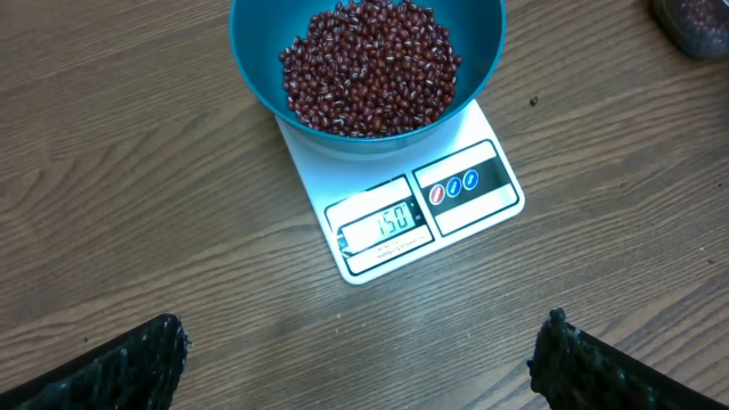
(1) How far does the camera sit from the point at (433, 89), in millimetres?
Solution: 264 mm
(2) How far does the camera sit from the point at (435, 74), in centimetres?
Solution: 27 cm
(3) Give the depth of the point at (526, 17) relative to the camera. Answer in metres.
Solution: 0.34 m
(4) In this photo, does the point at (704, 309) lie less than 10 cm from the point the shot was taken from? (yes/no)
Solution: no
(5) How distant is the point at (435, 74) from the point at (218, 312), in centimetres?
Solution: 24 cm
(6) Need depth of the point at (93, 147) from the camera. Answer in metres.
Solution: 0.32 m
